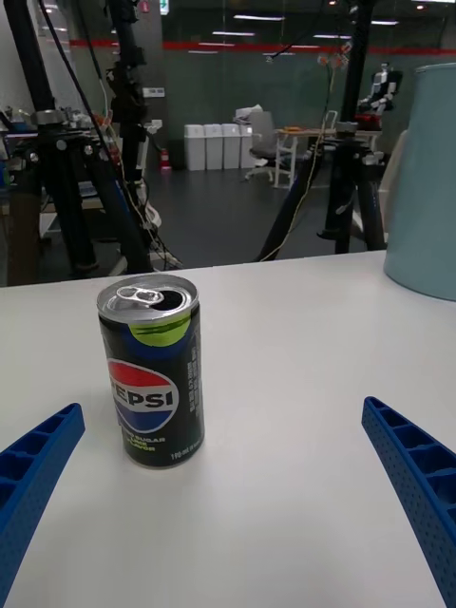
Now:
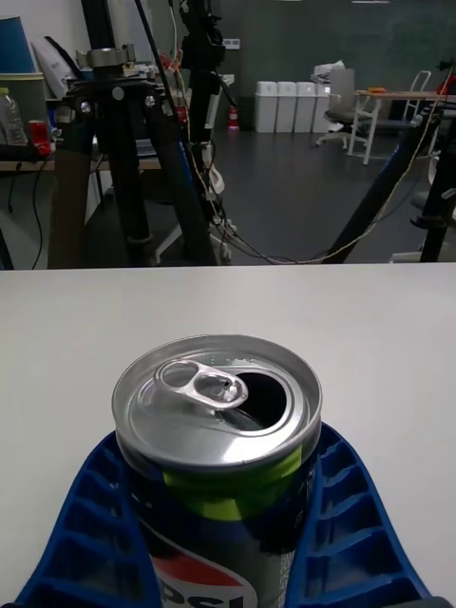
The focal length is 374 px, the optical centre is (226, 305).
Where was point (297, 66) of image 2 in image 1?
[220, 110]
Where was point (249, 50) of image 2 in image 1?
[173, 97]
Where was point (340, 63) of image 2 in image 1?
[258, 106]
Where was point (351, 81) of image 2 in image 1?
[270, 121]
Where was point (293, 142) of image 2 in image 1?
[223, 178]
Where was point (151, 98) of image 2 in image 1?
[89, 147]
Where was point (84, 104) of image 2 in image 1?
[32, 155]
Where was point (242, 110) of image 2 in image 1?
[173, 152]
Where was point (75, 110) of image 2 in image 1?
[25, 160]
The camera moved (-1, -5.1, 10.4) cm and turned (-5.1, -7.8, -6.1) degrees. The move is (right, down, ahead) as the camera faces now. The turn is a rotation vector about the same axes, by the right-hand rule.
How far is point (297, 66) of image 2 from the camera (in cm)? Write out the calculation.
Match in image 1: (220, 110)
Lens distortion: small
Without the rotation = (220, 110) rotated by (5.1, 7.8, 6.1) degrees = (296, 66)
Parallax in x = 296 - 297 = -1 px, too small to triangulate
Depth by eye: about 579.5 cm
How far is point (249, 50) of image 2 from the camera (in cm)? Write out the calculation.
Match in image 1: (173, 97)
Lens distortion: small
Without the rotation = (173, 97) rotated by (5.1, 7.8, 6.1) degrees = (248, 51)
Parallax in x = 248 - 249 = -1 px, too small to triangulate
Depth by eye: about 565.0 cm
